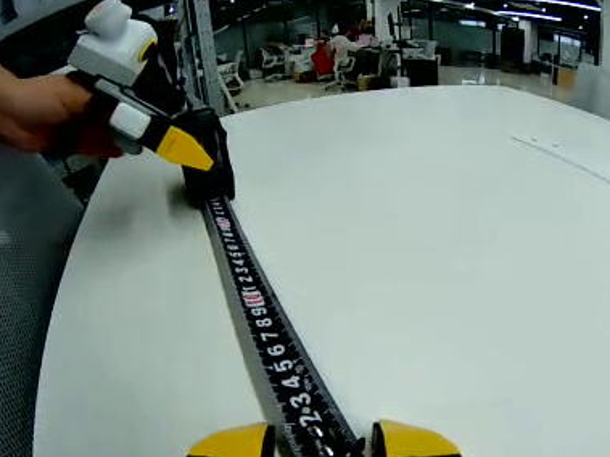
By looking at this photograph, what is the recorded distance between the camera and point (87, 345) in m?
0.176

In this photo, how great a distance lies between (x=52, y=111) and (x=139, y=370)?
0.241 metres

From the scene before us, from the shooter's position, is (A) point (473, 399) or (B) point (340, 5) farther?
(B) point (340, 5)

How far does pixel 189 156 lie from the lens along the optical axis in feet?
0.903

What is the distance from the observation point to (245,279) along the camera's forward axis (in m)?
0.200

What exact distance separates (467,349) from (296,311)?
0.095 meters

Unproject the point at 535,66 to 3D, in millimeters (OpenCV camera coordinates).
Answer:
(4189, -3190, 4790)

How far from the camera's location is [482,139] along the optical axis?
0.427 meters

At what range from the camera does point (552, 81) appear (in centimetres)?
455.8

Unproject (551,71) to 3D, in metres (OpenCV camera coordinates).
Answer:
(4.399, -3.056, 4.564)

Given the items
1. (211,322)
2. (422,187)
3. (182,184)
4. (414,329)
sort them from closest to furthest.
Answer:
(414,329) < (211,322) < (422,187) < (182,184)

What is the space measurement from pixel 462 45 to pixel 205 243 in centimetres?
668.2

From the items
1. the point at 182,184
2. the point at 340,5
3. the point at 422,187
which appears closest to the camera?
the point at 422,187

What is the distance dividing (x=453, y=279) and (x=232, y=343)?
13.5 cm

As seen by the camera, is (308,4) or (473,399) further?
(308,4)

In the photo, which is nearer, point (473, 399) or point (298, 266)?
point (473, 399)

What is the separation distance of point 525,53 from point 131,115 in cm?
707.4

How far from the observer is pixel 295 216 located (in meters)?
0.279

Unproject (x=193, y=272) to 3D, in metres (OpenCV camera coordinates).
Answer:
(-0.078, 0.030, 0.228)

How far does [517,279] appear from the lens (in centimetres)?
18.5

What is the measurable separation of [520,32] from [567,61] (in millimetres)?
1056

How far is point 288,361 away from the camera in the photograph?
0.468 feet

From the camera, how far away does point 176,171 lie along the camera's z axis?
42.1 centimetres
